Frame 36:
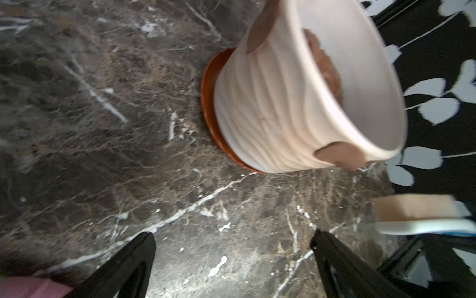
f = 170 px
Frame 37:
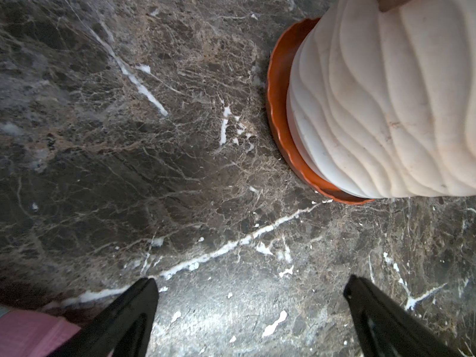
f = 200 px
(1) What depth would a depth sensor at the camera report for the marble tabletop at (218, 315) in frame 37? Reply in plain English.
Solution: 17.7 cm or so.
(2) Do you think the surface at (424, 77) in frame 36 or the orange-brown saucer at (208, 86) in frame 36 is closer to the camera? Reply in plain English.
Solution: The orange-brown saucer at (208, 86) in frame 36 is nearer.
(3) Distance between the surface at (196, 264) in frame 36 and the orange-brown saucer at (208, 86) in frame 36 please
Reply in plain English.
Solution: The distance is about 23.1 cm.
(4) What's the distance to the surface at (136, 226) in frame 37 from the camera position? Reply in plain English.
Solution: The camera is 16.4 cm from the surface at (136, 226) in frame 37.
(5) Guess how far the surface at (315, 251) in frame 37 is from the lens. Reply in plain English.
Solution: It's 21.9 cm away.
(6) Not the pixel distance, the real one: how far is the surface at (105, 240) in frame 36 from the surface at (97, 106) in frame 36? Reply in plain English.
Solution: Somewhere around 13.8 cm.
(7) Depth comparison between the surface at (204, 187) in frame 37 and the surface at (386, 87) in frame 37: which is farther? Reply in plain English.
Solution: the surface at (204, 187) in frame 37
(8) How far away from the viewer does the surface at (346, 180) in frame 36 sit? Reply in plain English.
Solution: Looks like 42.1 cm.
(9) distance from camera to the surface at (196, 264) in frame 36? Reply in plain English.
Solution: I'd estimate 20.8 cm.
